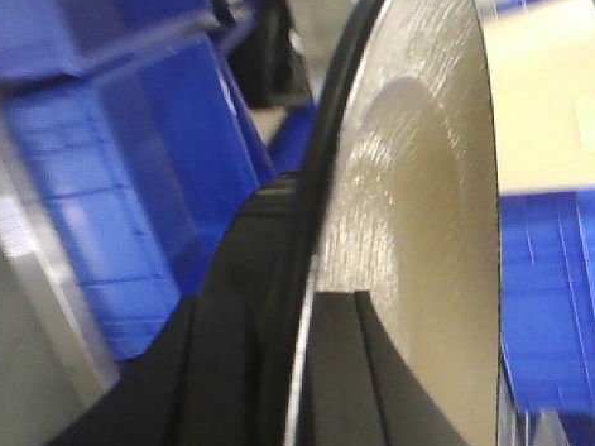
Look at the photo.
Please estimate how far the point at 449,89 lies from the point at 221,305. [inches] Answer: Approx. 5.4 in
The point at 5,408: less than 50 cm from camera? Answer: No
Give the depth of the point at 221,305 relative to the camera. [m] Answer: Approx. 0.106 m
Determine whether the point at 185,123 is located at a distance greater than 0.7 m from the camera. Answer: Yes
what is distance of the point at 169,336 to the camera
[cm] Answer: Approx. 9.7 cm
